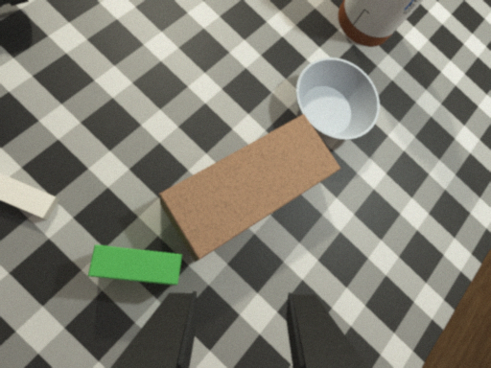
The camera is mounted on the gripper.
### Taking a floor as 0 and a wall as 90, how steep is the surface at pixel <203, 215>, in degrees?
0

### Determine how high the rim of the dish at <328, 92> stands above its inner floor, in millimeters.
24

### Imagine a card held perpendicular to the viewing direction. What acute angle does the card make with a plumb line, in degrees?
71

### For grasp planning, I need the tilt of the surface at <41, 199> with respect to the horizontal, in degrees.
0

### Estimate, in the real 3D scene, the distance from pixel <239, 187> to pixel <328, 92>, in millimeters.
146

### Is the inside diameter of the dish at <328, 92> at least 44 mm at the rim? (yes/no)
yes

